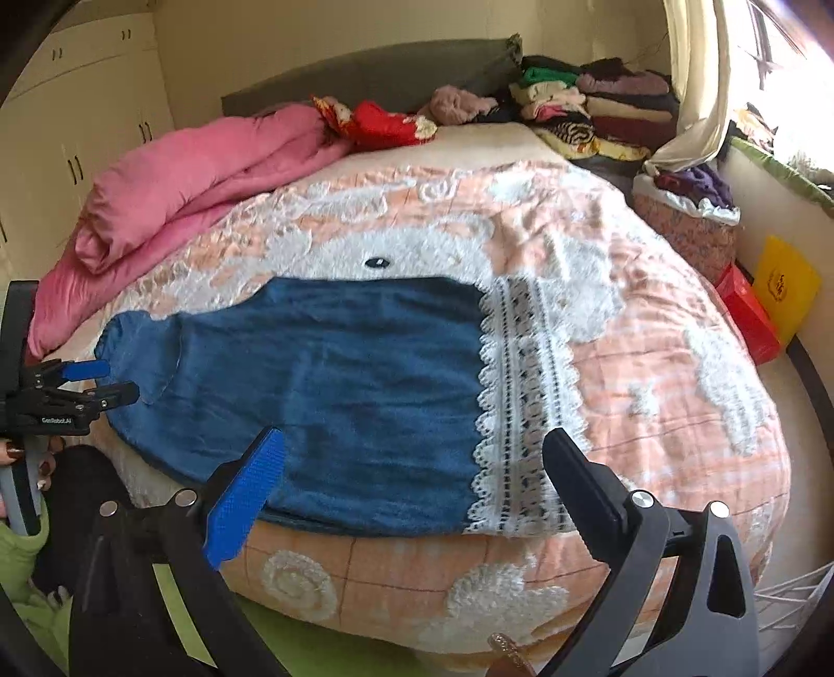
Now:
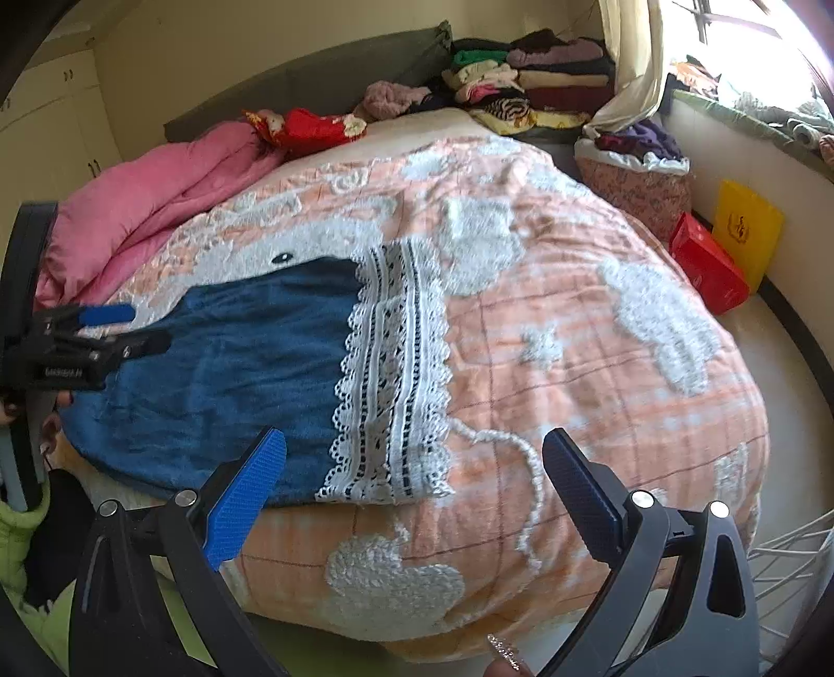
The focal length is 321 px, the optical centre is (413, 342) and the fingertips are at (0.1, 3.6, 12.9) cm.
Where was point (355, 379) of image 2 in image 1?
[497, 416]
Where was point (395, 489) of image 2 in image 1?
[550, 525]
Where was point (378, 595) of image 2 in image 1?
[490, 615]
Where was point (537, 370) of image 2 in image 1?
[642, 423]
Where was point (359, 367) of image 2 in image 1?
[499, 404]
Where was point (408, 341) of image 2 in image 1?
[549, 386]
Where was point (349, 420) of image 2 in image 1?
[492, 457]
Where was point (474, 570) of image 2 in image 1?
[579, 590]
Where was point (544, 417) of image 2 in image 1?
[646, 465]
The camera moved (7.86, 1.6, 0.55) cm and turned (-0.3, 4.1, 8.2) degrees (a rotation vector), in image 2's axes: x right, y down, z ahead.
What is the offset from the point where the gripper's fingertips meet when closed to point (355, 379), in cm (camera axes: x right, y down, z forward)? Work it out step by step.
Same point in image 1: (497, 416)
Lens distortion: small
With the camera's turn undone = (497, 416) rotated by (0.3, -4.1, -8.2) degrees = (482, 402)
Disparity in x = 482 - 355 = 127 px
Pixels from centre = 482 - 413 = 69 px
Depth = (focal length * move right - pixels from centre * move ahead) / disparity = (321 * 7.86 - 69 * 0.55) / 127 = (2523.06 - 37.95) / 127 = 2485.11 / 127 = 19.6 cm
Right of the camera = (x - centre x) * depth / focal length = (355 - 413) * 19.6 / 321 = -3.5 cm
Down from the camera = (y - centre y) * depth / focal length = (379 - 342) * 19.6 / 321 = 2.3 cm
From the fingertips = (right, down, depth) - fingertips = (-3.5, 2.3, 19.6) - (0.1, 3.6, 12.9) = (-3.6, -1.3, 6.7) cm
If I closed now, would that point be between the fingertips? no
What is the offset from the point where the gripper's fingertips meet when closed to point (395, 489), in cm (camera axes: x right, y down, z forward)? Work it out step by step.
Same point in image 1: (550, 525)
Lens distortion: too large to triangulate
Depth by eye: about 12.9 cm
Right of the camera: about -0.8 cm
Down from the camera: about 6.4 cm
From the fingertips = (right, down, depth) - fingertips = (-0.8, 6.4, 12.9) - (0.1, 3.6, 12.9) = (-0.9, 2.8, 0.0) cm
If I closed now, would that point be between the fingertips? no
